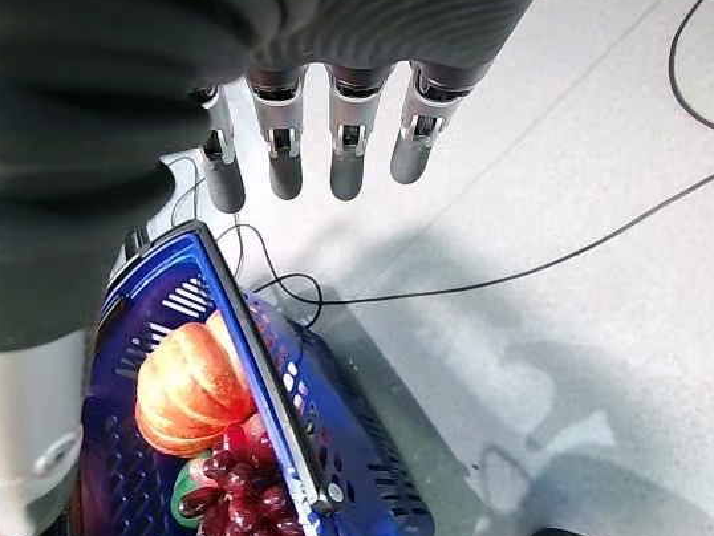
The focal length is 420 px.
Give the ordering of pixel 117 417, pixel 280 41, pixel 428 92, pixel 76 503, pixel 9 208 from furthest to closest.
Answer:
pixel 117 417
pixel 76 503
pixel 428 92
pixel 280 41
pixel 9 208

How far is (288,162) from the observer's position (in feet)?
0.562

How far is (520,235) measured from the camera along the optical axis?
71.8cm

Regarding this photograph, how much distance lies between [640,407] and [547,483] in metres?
0.146

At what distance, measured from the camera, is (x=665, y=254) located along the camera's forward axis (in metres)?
0.612

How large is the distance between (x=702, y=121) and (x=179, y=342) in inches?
31.09

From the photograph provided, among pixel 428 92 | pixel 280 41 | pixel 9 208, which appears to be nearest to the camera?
pixel 9 208

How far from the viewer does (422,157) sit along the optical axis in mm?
199

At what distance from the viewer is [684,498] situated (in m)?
0.494

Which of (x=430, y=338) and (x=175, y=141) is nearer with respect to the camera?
(x=175, y=141)

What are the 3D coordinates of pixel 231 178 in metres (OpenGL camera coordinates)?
(-0.051, 0.036, -0.167)

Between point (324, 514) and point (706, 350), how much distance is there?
0.523 metres

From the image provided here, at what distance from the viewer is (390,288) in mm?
792

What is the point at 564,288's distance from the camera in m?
0.650

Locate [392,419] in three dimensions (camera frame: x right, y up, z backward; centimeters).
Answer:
(5.6, -24.8, -68.4)

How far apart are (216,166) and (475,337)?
1.937ft

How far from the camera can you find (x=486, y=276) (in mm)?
713

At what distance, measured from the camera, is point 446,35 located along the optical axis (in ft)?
0.295

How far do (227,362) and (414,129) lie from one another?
406 millimetres

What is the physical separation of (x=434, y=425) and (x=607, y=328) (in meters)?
0.271

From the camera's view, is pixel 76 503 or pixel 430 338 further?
pixel 430 338

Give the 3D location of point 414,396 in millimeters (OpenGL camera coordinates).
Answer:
(91, -207, -683)
